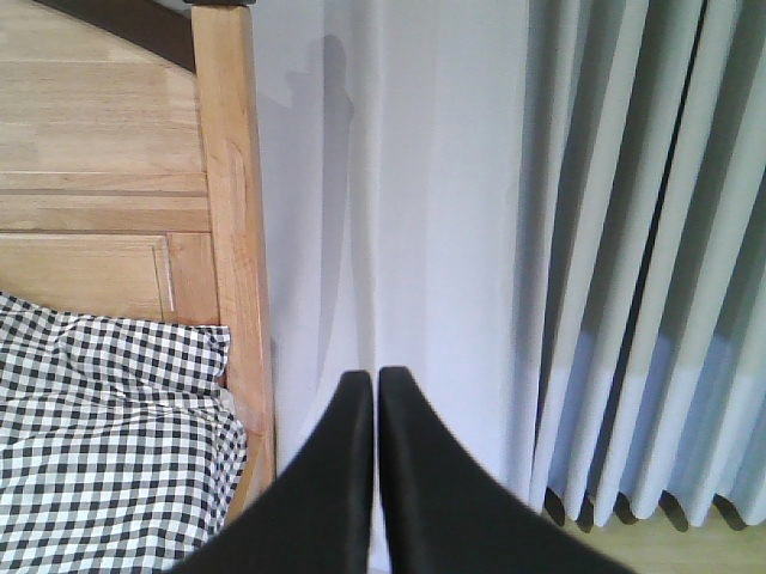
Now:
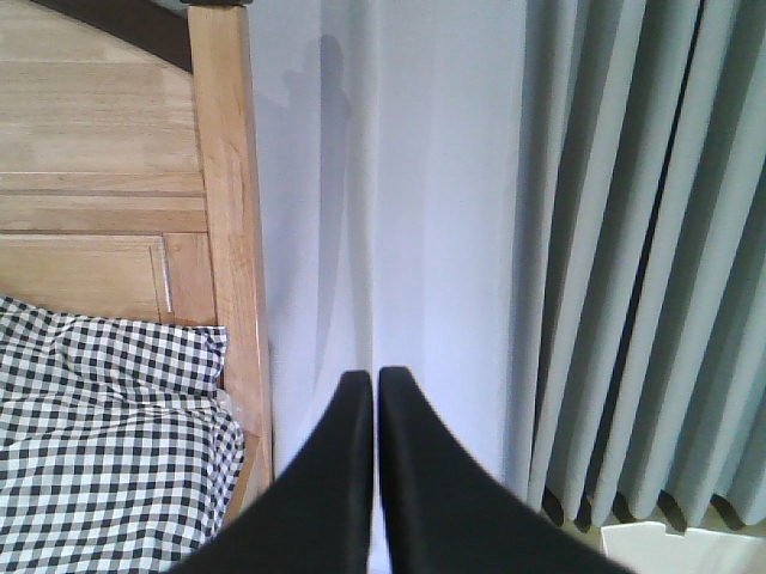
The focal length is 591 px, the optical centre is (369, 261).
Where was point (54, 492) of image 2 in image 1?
[57, 490]
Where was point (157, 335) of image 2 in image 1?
[160, 334]
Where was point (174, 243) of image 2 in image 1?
[177, 242]
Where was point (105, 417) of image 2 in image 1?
[109, 416]
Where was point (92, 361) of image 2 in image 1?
[96, 360]
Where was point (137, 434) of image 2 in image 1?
[140, 433]
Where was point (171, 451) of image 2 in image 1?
[174, 450]
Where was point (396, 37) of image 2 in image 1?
[399, 37]
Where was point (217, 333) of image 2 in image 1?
[219, 332]
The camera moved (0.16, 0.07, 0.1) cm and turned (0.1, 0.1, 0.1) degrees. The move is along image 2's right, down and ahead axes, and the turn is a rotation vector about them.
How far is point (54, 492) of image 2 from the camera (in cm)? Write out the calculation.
Match in image 1: (57, 490)
Lens distortion: small
Corrected for the turn = (57, 490) rotated by (-0.1, -0.1, -0.1) degrees = (56, 492)
Parallax in x = 56 - 54 = 2 px, too small to triangulate
Depth by eye ≈ 65.4 cm
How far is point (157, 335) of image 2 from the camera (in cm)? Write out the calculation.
Match in image 1: (160, 334)
Lens distortion: small
Corrected for the turn = (160, 334) rotated by (-0.1, -0.1, -0.1) degrees = (159, 335)
Parallax in x = 159 - 157 = 2 px, too small to triangulate
Depth by eye ≈ 85.8 cm
